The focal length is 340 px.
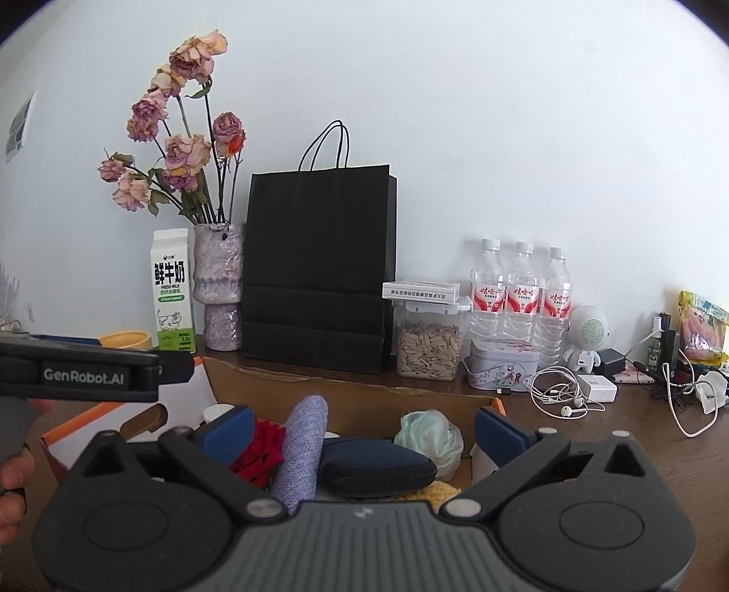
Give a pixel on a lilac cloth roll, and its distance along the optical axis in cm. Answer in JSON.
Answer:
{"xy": [301, 451], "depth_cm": 19.6}

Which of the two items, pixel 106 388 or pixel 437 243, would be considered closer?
pixel 106 388

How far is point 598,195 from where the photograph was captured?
49.0cm

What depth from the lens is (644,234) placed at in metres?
0.48

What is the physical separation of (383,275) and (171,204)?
1.881ft

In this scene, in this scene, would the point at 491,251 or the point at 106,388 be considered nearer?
the point at 106,388

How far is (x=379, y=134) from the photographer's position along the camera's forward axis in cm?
55.5

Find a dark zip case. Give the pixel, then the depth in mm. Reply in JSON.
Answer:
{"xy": [376, 465], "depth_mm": 187}

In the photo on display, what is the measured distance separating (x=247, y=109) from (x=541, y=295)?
701mm

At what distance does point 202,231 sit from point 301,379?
37.8 centimetres

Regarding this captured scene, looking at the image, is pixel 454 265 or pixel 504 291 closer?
pixel 504 291

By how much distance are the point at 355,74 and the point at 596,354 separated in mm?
707

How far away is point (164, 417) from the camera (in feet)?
0.96

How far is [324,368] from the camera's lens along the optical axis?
1.815ft

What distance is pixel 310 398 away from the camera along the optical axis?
23.5 centimetres

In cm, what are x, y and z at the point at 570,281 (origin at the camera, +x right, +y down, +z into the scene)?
(35.1, -8.1, 50.2)

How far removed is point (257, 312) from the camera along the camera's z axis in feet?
1.86

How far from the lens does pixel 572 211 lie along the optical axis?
1.680 feet

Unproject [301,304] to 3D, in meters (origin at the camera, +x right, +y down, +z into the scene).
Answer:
(-0.104, -0.039, 0.544)
